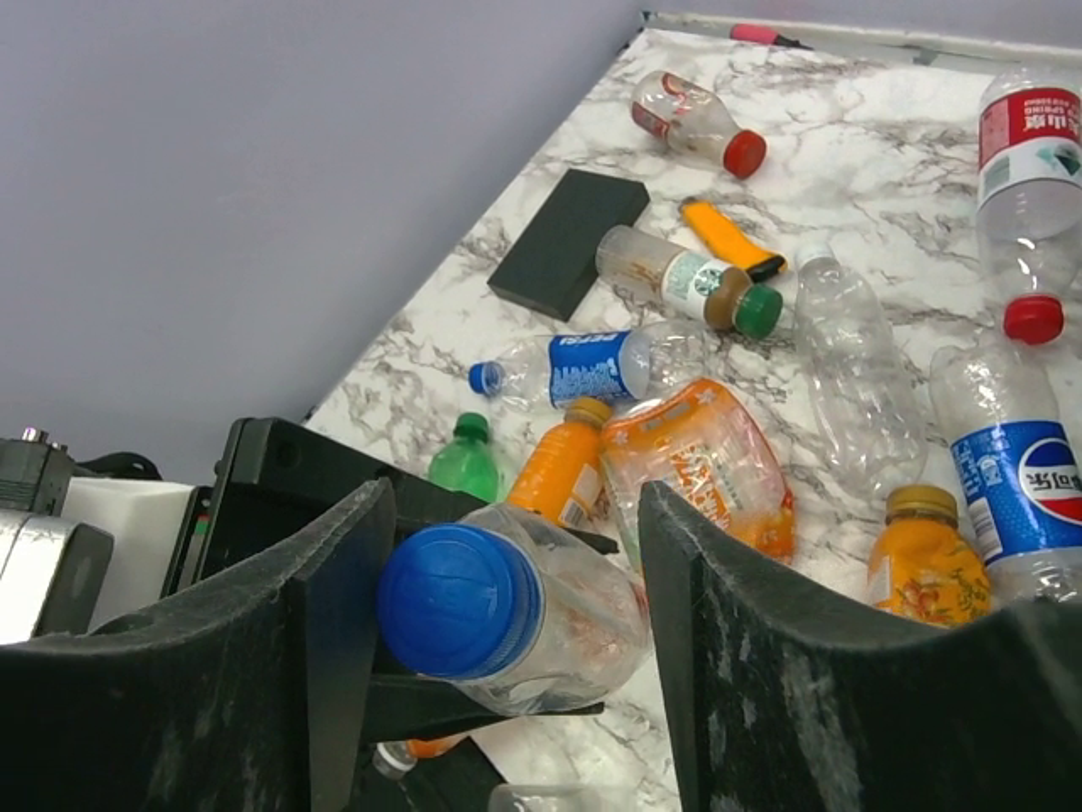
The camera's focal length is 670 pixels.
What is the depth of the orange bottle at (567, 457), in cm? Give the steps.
Physical span ≈ 5.4 cm
Opposite edges: (538, 443), (598, 473)
Span in the image = √((598 - 538)² + (473 - 443)²) = 67 px
Distance = focal length · physical span / span in the image = 670 · 5.4 / 67 = 54.0 cm
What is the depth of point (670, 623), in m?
0.101
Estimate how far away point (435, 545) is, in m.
0.118
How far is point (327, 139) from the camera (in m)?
0.662
